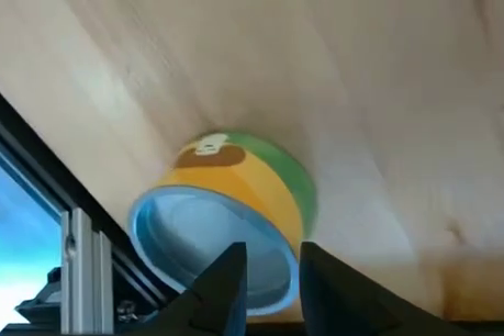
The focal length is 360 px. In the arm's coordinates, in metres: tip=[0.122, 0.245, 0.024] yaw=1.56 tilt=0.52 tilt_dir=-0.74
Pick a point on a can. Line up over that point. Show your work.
Can: pixel (235, 193)
Going straight down, the gripper lands at: (291, 226)
Error right in the picture ≈ -0.018 m
Error up in the picture ≈ 0.013 m
Picture right, in the arm's axes = (cos(yaw), sin(yaw)) = (cos(1.56), sin(1.56)) = (0.011, 1.000)
Picture up, in the arm's axes = (-sin(yaw), cos(yaw)) = (-1.000, 0.011)
Move = error right * picture right + error up * picture up = -0.018 * (0.011, 1.000) + 0.013 * (-1.000, 0.011) = (-0.013, -0.018) m
Target = tip + move = (0.122, 0.245) + (-0.013, -0.018) = (0.109, 0.227) m
Length of the move = sqrt((-0.013)^2 + (-0.018)^2) = 0.022 m
Lined up before the move (within 0.02 m)? 0.022 >= 0.02, so no
